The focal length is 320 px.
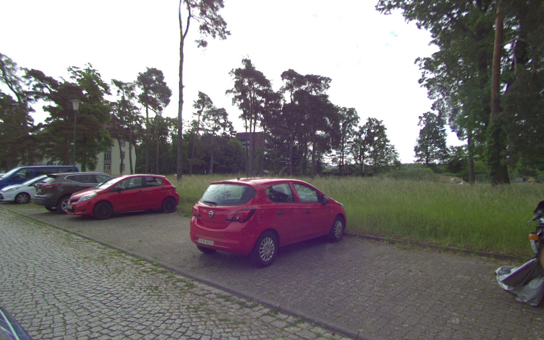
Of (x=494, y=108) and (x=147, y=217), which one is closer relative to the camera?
(x=147, y=217)

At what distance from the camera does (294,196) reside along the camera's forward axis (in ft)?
20.2

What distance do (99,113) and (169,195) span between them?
154 feet

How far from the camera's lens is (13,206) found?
1540 cm

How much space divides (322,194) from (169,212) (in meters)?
7.52

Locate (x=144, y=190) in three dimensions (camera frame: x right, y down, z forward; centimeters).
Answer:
(-471, 73, 1177)

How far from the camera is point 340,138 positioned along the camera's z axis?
55.8 metres

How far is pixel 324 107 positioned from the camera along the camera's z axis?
52984 mm

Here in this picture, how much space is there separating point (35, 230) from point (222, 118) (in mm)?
71966

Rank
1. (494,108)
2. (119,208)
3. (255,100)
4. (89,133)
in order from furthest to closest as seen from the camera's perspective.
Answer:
(255,100) → (89,133) → (494,108) → (119,208)

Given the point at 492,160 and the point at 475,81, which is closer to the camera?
the point at 492,160

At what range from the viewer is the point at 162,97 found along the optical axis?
157 ft

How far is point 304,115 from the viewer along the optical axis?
203 ft

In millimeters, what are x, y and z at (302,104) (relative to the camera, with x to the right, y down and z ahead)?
(5224, -10677, 54378)

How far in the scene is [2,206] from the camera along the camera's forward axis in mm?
15395

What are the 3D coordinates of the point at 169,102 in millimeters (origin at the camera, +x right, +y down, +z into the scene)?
(-17091, -10975, 53076)

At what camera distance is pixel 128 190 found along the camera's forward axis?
37.2ft

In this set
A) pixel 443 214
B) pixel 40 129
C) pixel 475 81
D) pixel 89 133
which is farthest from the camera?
pixel 89 133

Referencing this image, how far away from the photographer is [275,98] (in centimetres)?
5405

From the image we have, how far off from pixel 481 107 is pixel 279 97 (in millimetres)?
34790

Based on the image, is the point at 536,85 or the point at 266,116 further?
the point at 266,116

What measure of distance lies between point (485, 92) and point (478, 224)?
62.3ft

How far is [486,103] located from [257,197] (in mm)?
27677
